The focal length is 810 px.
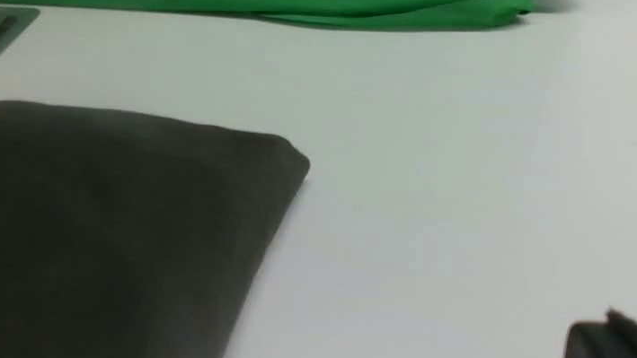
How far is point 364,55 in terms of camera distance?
591 millimetres

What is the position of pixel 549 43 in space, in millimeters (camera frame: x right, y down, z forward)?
(171, -101, 603)

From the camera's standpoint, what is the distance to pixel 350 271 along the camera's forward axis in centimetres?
38.3

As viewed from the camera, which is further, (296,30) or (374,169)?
(296,30)

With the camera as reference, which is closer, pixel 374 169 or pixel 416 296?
pixel 416 296

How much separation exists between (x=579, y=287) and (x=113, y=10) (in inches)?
17.81

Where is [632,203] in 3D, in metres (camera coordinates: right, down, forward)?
(0.165, 0.013, 0.428)

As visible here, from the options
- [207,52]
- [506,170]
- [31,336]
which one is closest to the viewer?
[31,336]

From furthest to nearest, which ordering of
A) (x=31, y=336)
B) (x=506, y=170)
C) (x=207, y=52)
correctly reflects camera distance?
(x=207, y=52) > (x=506, y=170) > (x=31, y=336)

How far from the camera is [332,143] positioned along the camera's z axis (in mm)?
484

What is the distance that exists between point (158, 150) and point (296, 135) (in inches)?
4.48

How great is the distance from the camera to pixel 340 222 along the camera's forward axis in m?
0.416

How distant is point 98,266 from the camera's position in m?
0.345

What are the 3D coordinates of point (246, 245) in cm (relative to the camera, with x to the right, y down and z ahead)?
(-3.4, 3.1, 38.3)

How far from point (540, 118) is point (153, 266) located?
272 mm

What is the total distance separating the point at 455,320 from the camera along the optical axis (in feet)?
1.164

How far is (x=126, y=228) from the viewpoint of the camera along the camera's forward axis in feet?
1.187

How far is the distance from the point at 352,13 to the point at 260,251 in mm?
322

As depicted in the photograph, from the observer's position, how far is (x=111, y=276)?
0.340 m

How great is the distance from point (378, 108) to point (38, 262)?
250 millimetres

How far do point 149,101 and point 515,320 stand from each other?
11.27 inches

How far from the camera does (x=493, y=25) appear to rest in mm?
635

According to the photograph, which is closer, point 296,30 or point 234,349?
point 234,349
